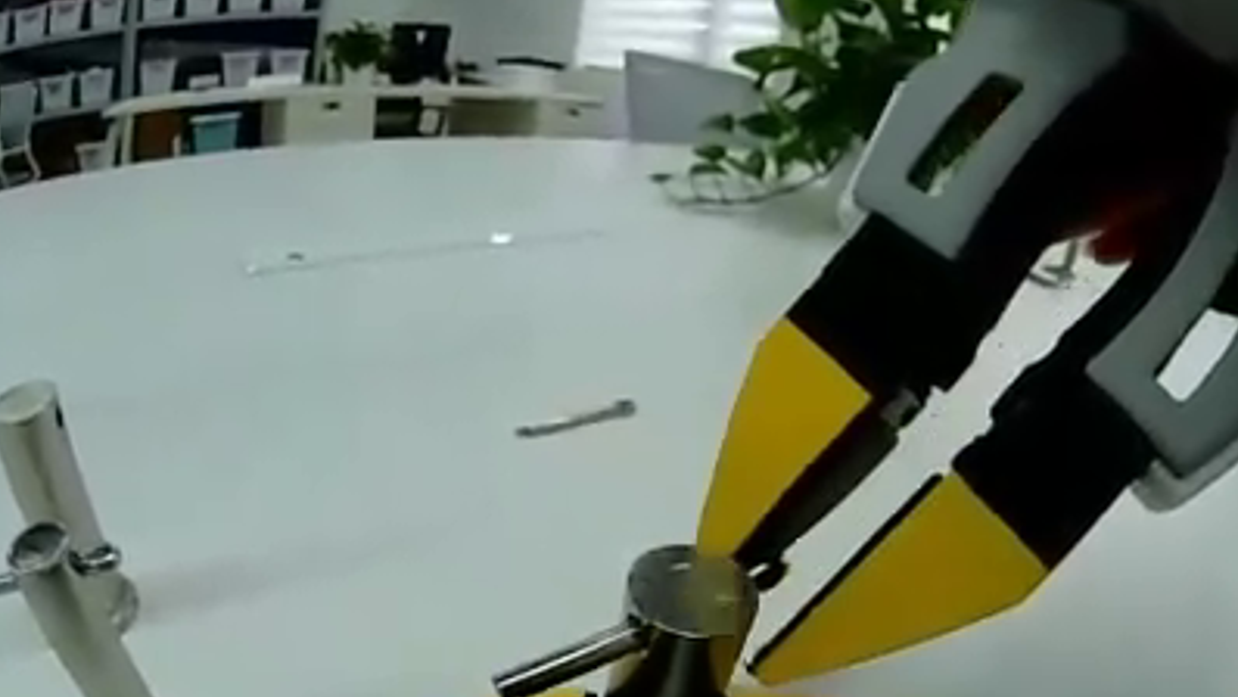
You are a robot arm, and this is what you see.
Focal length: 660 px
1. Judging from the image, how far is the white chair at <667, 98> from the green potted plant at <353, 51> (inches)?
87.8
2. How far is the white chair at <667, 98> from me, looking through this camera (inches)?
51.4
